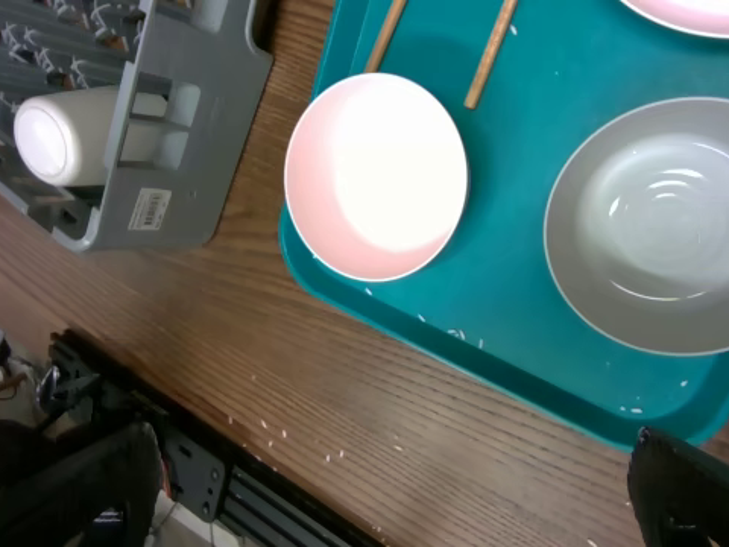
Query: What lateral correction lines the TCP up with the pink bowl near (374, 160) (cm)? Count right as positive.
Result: -1.3
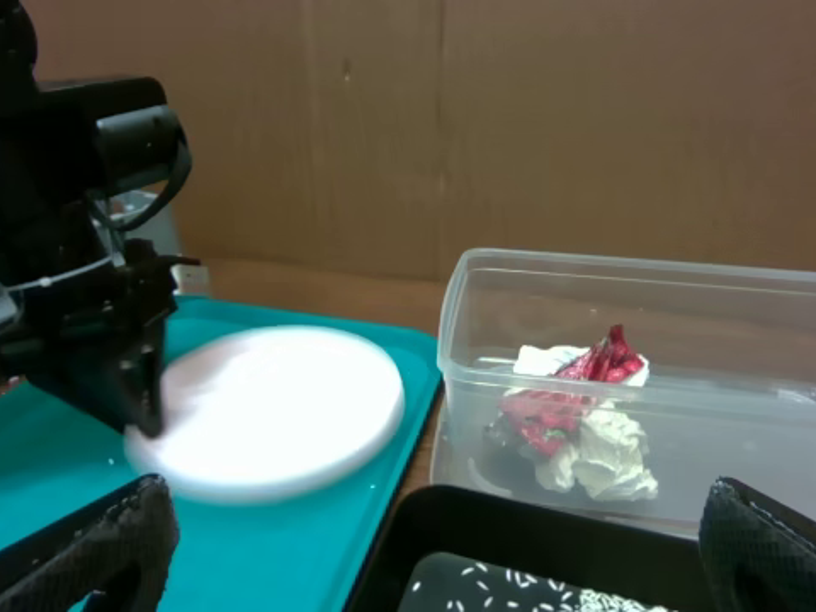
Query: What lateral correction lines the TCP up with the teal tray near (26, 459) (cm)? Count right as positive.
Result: -26.8
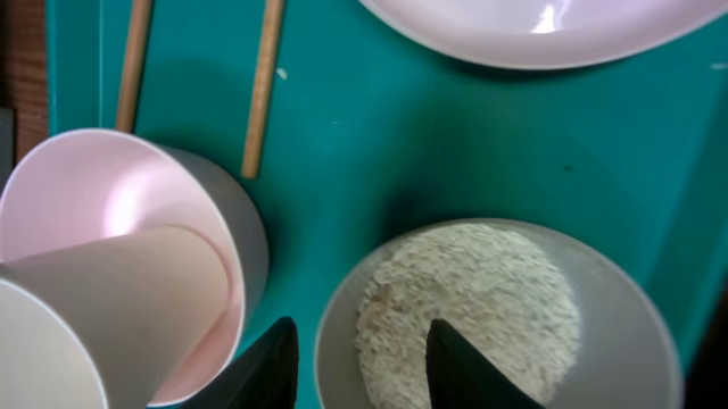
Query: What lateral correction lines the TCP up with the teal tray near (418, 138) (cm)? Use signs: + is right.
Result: 2.5
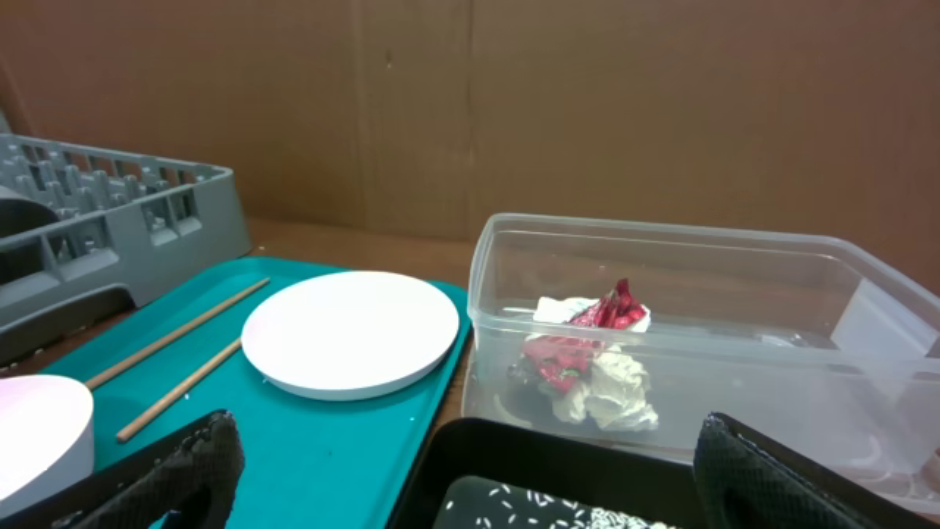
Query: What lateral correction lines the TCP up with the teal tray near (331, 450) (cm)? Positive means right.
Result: -9.1
